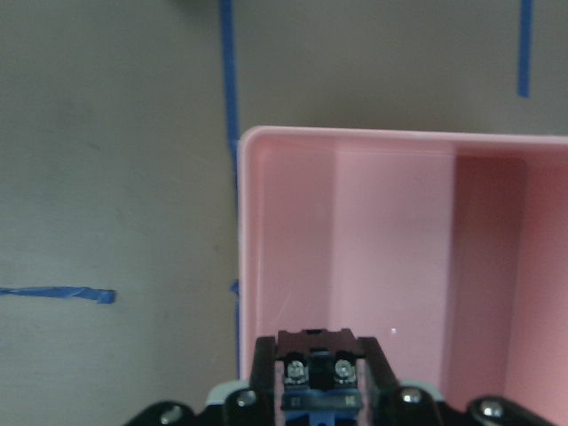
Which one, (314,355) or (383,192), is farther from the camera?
(383,192)

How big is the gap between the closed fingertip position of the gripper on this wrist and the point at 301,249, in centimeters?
17.9

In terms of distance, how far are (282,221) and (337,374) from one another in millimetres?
206

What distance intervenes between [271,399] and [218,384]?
0.255 meters

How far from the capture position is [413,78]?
32.4cm

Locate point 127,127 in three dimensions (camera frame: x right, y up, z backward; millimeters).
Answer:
(-123, 68, -320)

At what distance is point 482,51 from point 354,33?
0.102 metres

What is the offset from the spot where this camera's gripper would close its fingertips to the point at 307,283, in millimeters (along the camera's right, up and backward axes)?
(6, 1, -181)

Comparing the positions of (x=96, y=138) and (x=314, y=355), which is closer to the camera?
(x=314, y=355)

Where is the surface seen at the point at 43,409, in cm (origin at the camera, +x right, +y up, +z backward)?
(-20.7, -16.7, -35.0)

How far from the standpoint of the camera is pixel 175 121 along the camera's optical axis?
32.1cm

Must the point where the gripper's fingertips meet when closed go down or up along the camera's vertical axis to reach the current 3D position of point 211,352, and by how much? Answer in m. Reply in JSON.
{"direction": "down", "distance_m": 0.059}

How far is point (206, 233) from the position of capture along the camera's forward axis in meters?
0.334

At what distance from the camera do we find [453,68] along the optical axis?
324mm

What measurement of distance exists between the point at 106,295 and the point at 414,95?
0.296m

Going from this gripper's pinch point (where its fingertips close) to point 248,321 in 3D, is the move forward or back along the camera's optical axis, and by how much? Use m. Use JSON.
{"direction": "forward", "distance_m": 0.140}

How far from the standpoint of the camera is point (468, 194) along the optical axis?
33.7cm

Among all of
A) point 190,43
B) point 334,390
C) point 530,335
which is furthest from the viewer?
point 530,335

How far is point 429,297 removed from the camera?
0.348 m

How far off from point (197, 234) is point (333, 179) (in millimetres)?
118

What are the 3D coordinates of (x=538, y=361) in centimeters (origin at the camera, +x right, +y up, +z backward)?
(20.2, -11.8, -32.7)

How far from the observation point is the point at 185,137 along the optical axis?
323 mm

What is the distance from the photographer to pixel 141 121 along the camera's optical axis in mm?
320

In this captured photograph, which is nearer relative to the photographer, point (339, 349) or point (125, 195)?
point (339, 349)

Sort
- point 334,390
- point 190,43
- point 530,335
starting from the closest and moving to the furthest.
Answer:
1. point 334,390
2. point 190,43
3. point 530,335

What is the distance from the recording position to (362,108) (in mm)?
325

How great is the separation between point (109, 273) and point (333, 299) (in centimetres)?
18.5
